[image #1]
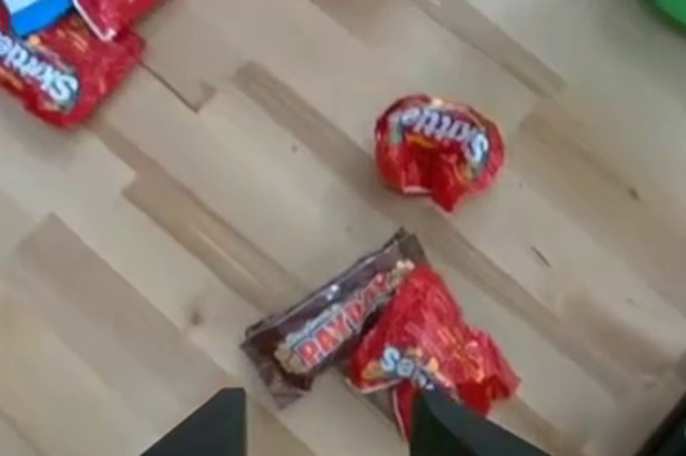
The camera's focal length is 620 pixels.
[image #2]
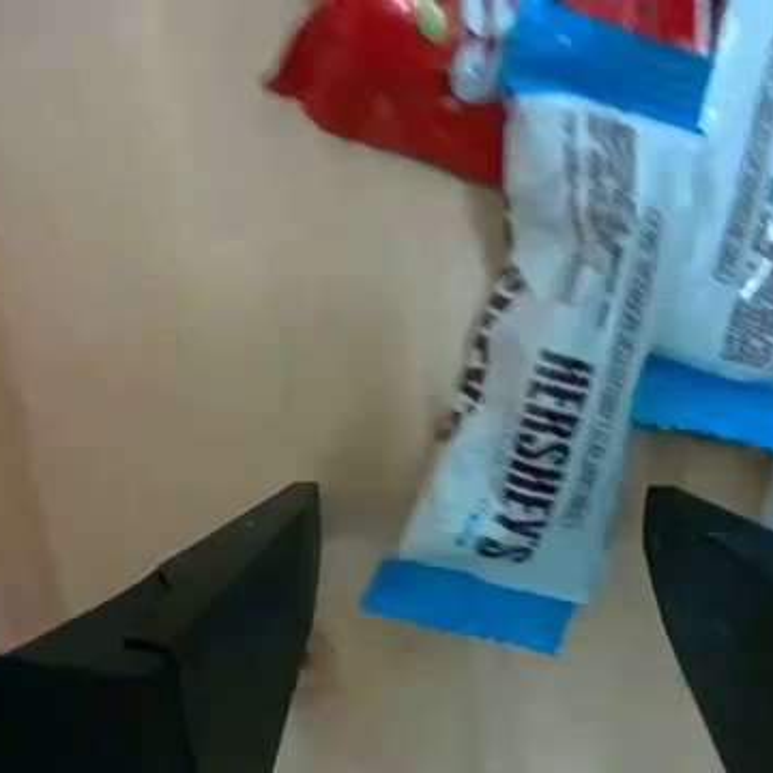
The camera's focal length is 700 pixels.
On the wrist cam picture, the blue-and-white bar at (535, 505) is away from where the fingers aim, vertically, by 0.6 centimeters up.
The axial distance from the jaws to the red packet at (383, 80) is 1.5 centimeters.
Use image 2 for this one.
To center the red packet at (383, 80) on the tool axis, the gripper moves 1.6 centimeters to the left and 6.4 centimeters up.
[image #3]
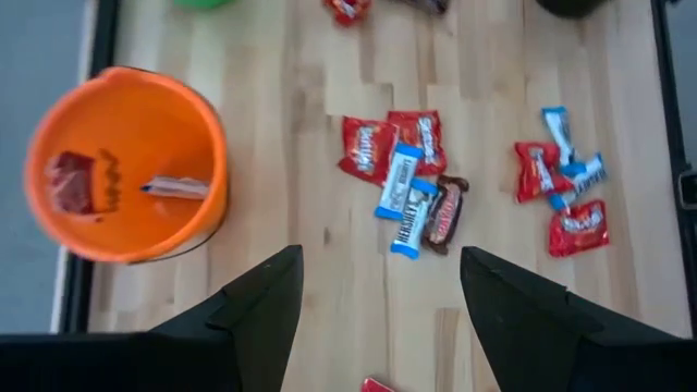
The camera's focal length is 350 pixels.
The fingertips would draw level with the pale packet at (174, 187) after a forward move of 28.8 centimeters.
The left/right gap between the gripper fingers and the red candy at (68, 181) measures 27.5 centimeters to the left.
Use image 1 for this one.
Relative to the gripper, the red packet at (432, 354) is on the right.
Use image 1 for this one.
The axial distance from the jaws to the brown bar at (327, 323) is 17.3 centimeters.
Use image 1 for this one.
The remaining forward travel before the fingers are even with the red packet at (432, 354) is 16.2 centimeters.
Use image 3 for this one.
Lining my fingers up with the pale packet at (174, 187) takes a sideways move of 21.5 centimeters to the left.
